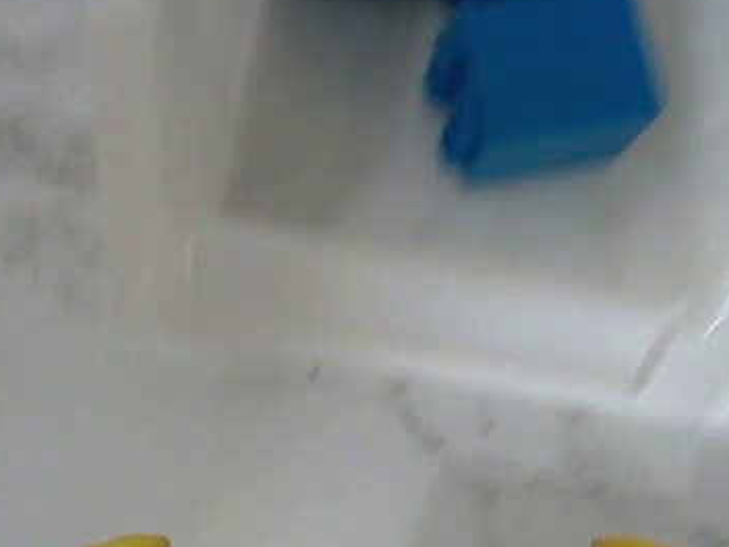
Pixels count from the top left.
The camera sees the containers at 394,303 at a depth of 6.3 inches.
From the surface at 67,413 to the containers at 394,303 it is 3.2 inches.
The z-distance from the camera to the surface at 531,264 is 7.7 inches.
